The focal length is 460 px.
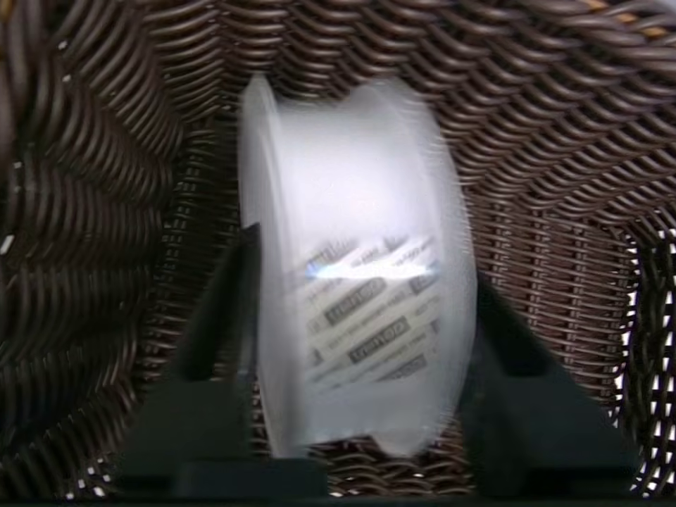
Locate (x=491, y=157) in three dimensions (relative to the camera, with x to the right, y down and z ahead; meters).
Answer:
(0.063, -0.040, 0.193)

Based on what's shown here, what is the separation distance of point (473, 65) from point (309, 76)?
5.5 cm

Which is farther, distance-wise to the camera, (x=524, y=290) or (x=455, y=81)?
(x=524, y=290)

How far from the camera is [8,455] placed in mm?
103

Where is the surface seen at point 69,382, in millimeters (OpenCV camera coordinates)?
(-80, 38, 128)

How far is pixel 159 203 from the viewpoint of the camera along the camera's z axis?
0.564 ft

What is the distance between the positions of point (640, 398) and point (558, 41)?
0.181 metres

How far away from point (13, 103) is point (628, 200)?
9.14 inches

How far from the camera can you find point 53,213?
106mm

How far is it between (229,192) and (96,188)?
71mm

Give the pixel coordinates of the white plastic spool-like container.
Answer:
[358,268]

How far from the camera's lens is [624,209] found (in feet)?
0.720

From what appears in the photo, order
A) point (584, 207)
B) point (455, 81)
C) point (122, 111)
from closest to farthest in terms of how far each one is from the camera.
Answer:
point (122, 111)
point (455, 81)
point (584, 207)

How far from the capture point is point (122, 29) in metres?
0.111

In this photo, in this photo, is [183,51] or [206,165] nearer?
[183,51]

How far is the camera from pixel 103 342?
149mm

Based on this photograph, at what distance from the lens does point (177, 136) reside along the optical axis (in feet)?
0.576

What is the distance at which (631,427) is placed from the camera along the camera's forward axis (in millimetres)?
226
